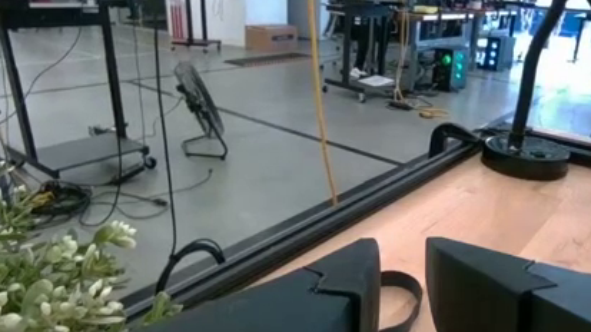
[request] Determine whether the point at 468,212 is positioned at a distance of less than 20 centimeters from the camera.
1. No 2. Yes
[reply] 1
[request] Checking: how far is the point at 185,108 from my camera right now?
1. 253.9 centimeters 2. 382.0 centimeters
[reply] 2
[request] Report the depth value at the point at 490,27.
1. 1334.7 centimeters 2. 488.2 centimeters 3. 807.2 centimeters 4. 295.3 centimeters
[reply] 2
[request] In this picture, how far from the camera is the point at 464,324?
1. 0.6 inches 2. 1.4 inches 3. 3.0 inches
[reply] 3
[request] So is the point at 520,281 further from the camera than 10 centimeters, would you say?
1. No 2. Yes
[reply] 1
